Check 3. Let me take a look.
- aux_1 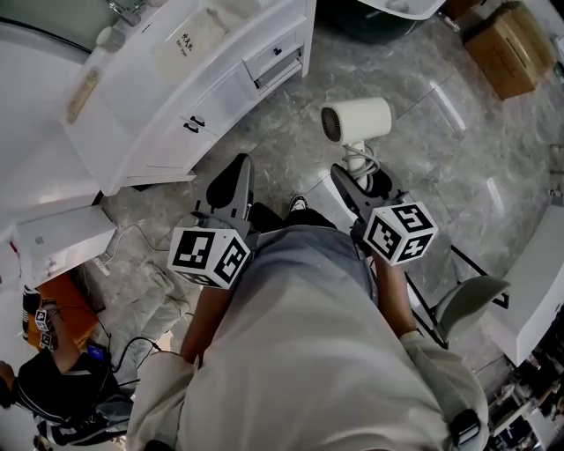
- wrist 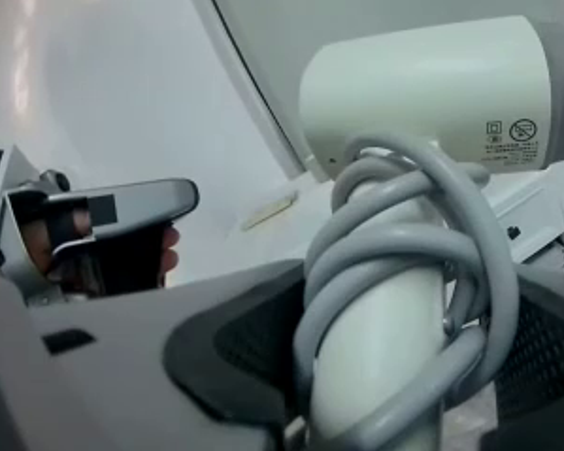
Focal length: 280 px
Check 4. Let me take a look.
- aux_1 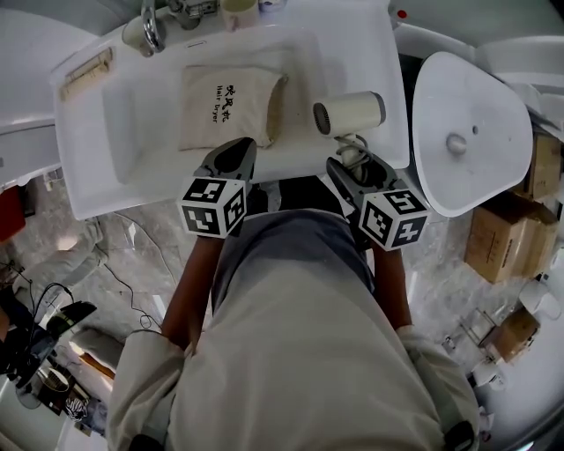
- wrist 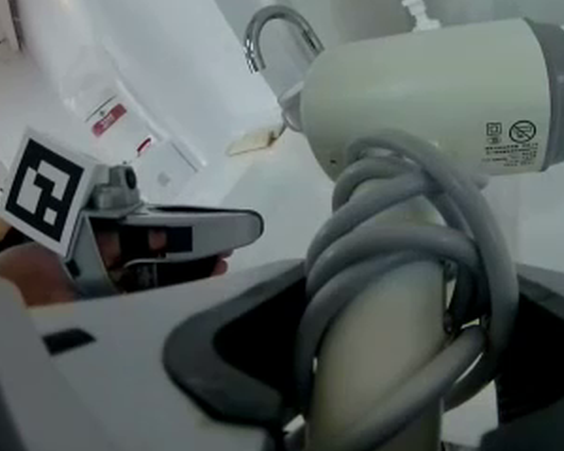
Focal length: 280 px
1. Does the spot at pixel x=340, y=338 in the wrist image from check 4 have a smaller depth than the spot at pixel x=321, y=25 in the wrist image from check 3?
yes
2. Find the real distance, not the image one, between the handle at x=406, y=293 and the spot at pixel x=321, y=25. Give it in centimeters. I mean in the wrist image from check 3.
118.4
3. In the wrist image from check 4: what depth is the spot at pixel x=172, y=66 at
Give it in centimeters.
93.1
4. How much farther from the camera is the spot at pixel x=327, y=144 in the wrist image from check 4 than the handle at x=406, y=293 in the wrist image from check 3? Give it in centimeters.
3.6
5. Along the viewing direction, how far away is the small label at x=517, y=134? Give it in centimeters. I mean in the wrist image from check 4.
7.8
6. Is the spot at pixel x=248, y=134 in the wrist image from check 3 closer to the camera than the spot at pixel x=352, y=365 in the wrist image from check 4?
no
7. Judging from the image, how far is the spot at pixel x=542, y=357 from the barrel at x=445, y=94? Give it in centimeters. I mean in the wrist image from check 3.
9.6
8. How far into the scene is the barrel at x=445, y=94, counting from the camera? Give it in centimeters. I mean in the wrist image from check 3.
8.7
